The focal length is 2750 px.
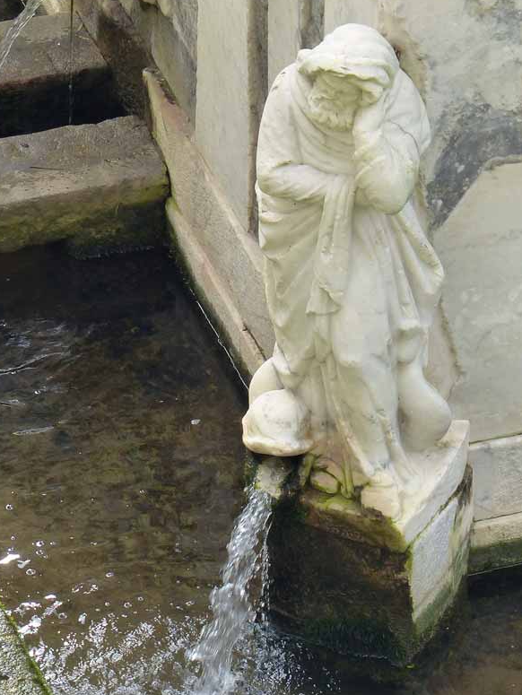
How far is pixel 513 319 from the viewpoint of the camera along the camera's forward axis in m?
8.31

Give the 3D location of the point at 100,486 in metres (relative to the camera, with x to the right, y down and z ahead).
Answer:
(-0.57, 0.49, 9.78)

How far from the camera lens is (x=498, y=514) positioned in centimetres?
893

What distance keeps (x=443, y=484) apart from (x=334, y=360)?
0.68m

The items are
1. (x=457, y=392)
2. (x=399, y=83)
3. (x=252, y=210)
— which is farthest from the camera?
(x=252, y=210)

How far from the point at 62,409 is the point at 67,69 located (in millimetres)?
3093

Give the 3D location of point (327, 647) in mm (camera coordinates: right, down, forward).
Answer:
(207, 926, 8509)

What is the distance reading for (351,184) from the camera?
692cm

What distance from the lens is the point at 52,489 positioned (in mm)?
9749

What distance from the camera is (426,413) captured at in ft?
25.2

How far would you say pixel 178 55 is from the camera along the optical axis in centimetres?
1160

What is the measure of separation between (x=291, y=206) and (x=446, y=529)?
1465 mm

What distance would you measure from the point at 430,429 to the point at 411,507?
0.75 ft

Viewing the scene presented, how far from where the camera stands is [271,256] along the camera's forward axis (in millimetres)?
7315

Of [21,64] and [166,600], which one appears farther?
[21,64]

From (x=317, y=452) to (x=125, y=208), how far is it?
14.3 feet

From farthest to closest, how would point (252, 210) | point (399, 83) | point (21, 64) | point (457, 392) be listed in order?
point (21, 64) > point (252, 210) > point (457, 392) > point (399, 83)

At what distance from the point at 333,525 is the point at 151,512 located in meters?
1.76

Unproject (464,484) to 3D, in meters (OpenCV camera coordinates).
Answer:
(0.61, 0.41, 8.30)

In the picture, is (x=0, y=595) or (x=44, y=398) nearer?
(x=0, y=595)

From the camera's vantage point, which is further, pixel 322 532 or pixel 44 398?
pixel 44 398

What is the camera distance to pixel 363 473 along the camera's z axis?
302 inches

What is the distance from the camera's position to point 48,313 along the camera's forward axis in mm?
11584
